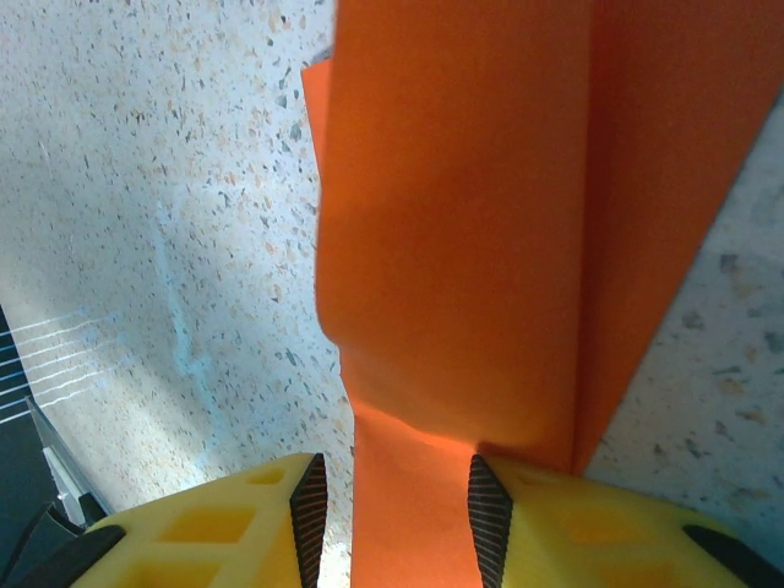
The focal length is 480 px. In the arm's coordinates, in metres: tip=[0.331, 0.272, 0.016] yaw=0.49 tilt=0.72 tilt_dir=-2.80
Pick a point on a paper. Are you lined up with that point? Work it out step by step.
Paper: pixel (464, 245)
Going straight down, the gripper lands at: (430, 453)
Error right in the image ≈ 0.008 m
Error up in the image ≈ 0.047 m
Image right, in the arm's axes = (cos(yaw), sin(yaw)) = (cos(0.49), sin(0.49)) = (0.882, 0.471)
Image up, in the arm's axes = (-sin(yaw), cos(yaw)) = (-0.471, 0.882)
Move = error right · image right + error up · image up = 0.008 · (0.882, 0.471) + 0.047 · (-0.471, 0.882) = (-0.015, 0.045) m
Target = tip + move = (0.331, 0.272) + (-0.015, 0.045) = (0.316, 0.317) m
Distance to move = √((-0.015)² + 0.045²) = 0.047 m
Lined up (within 0.02 m)? 0.047 ≥ 0.02, so no
